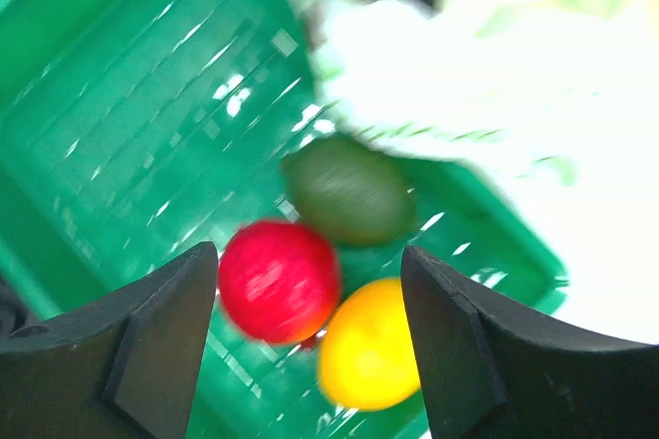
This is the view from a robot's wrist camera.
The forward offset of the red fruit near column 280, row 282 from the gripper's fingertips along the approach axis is 38 millimetres.
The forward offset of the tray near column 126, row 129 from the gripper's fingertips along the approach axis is 165 millimetres.
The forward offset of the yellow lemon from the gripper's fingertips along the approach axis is 12 millimetres.
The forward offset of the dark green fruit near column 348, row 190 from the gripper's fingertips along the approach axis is 82 millimetres.
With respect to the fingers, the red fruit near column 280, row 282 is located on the left.
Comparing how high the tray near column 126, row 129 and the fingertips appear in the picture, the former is higher.
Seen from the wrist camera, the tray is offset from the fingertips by 138 millimetres to the left.
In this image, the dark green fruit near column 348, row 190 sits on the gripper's right.
